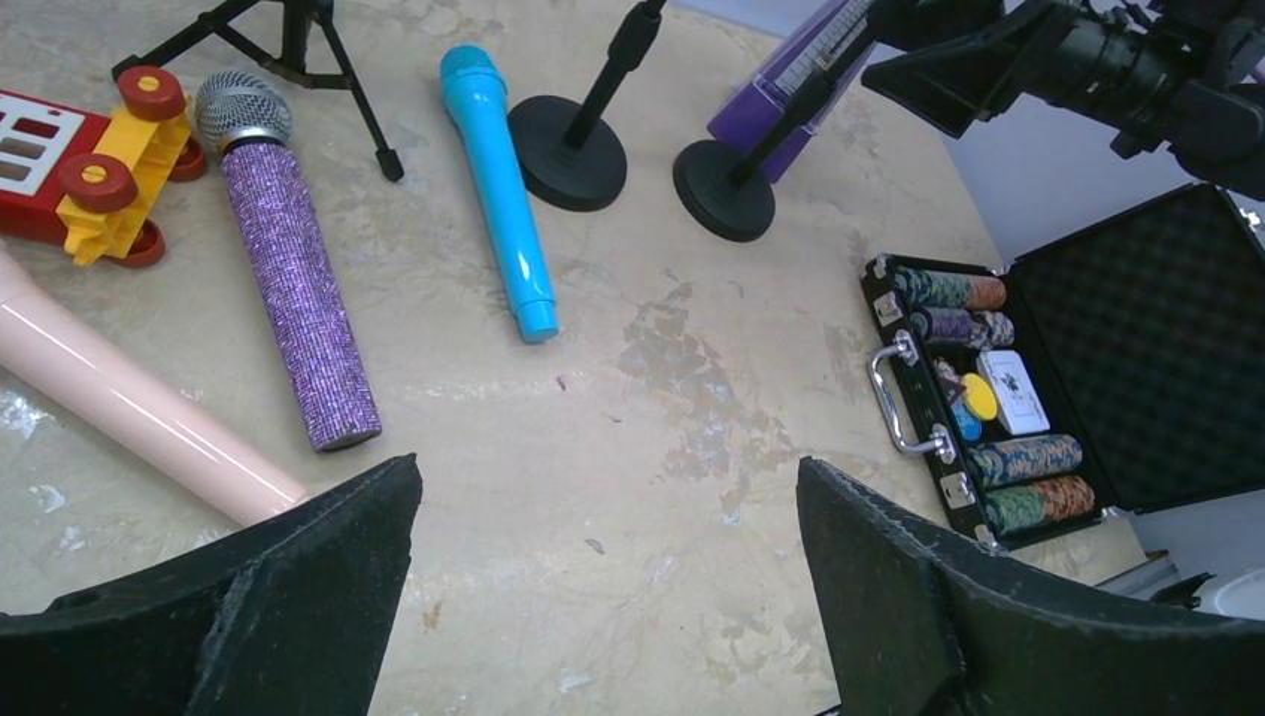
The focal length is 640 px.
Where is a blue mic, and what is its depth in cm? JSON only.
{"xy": [476, 90], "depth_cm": 46.5}
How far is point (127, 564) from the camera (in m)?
0.30
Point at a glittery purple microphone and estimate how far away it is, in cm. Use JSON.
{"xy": [243, 112], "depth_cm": 36.7}
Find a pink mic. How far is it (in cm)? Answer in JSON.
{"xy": [54, 351], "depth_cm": 28.7}
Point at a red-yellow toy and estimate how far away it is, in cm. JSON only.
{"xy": [90, 164], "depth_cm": 30.1}
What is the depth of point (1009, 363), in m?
0.69
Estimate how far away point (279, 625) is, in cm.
8.8
